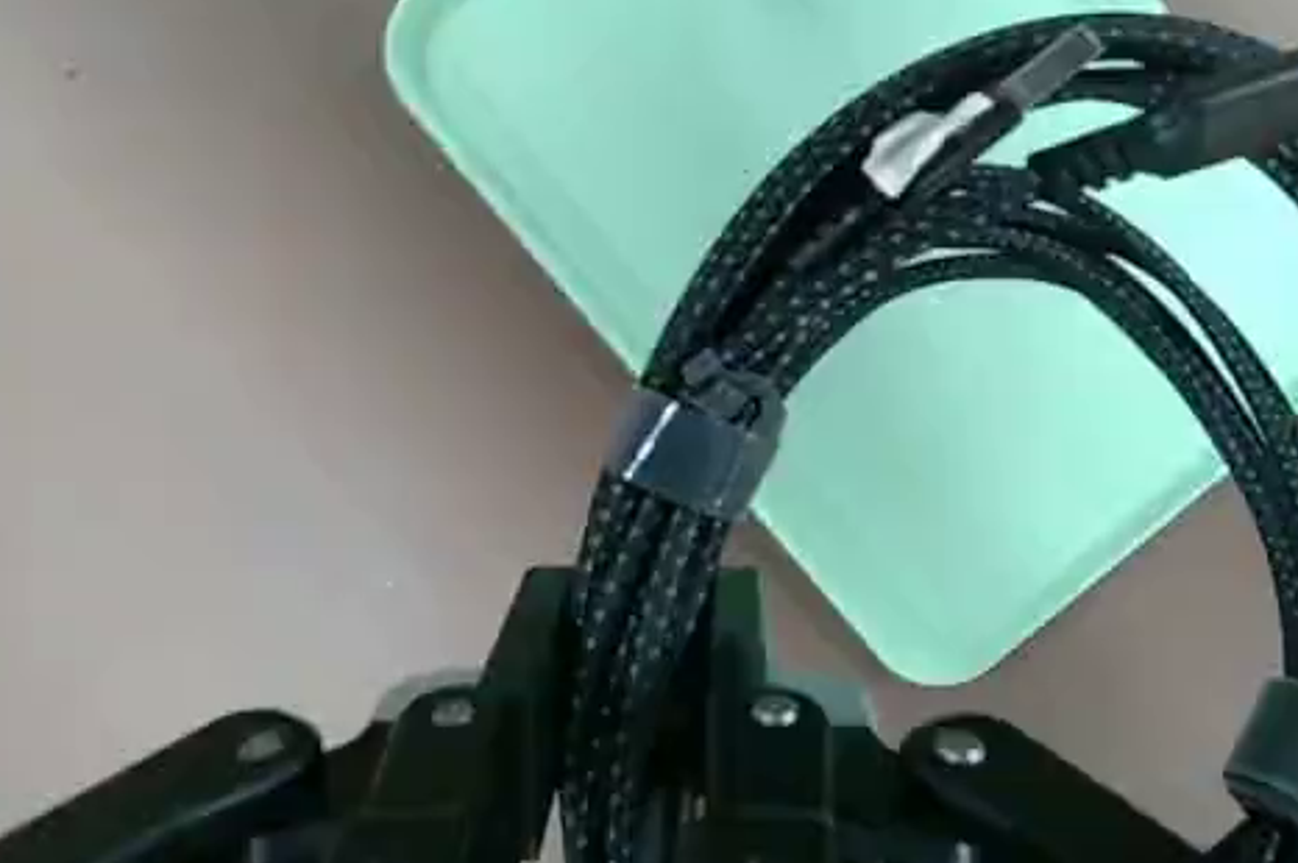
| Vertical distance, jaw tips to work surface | 0.300 metres. |
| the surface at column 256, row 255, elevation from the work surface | 0.000 metres. |
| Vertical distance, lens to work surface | 0.450 metres. |
